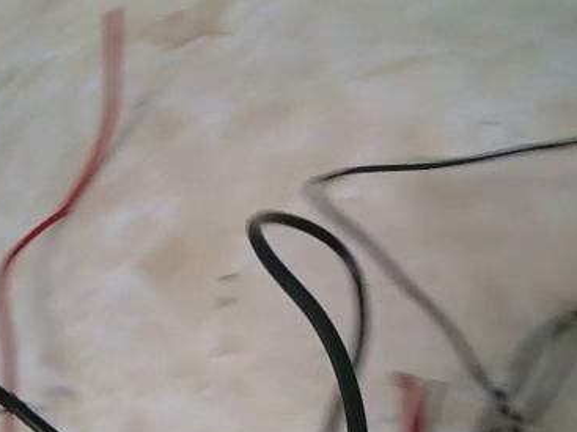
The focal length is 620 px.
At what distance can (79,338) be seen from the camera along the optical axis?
9.98 inches

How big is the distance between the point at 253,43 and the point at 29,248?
14.1 cm

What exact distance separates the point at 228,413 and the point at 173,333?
4.1 centimetres

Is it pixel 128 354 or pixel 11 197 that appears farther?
pixel 11 197

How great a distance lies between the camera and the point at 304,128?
22.5 cm

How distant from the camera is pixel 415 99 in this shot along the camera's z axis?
0.201 metres

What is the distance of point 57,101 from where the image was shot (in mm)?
334

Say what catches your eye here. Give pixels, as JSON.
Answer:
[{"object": "black cable", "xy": [323, 316]}]

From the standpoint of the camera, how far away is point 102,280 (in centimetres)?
25.9

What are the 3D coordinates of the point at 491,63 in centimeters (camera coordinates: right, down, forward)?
(6.2, -4.7, 18.9)

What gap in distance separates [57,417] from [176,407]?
6.3 centimetres

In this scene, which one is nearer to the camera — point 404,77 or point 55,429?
point 404,77

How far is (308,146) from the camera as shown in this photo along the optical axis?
0.723ft

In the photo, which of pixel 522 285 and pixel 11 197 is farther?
pixel 11 197

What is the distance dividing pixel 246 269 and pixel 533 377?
0.345 ft

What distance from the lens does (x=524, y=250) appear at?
0.526ft

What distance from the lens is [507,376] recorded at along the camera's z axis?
0.150 m

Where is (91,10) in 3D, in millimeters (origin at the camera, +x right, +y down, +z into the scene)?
(-102, -107, 348)
